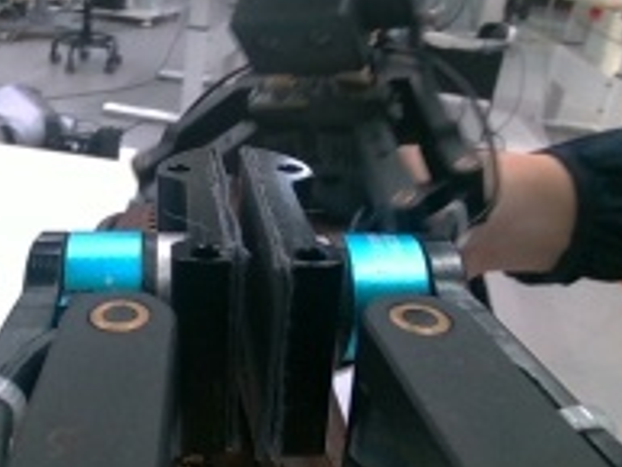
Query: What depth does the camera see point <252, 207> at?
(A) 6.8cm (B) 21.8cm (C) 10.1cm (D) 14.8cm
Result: (C)
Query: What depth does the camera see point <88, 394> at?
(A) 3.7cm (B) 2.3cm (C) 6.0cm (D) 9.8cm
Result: (C)
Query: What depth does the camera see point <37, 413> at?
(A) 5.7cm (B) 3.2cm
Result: (A)
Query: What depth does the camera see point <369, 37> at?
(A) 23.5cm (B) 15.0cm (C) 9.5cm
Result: (A)
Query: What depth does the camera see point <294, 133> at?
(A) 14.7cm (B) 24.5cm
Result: (B)
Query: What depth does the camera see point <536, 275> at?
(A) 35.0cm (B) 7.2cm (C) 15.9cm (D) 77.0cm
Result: (A)
